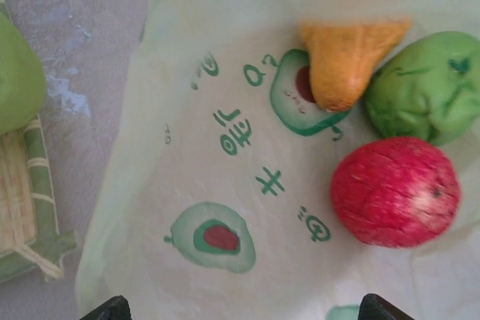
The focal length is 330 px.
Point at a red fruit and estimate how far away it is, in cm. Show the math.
Position in the image: (394, 191)
Opposite edges: (382, 140), (408, 247)
Size in the image = sqrt((408 - 382)^2 + (247 - 140)^2) = 110 px
True size: about 5.9 cm
Distance = focal length * true size / size in the image = 330 * 5.9 / 110 = 17.7 cm
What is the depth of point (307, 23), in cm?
21.3
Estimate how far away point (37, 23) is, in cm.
17.8
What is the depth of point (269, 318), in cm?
18.1
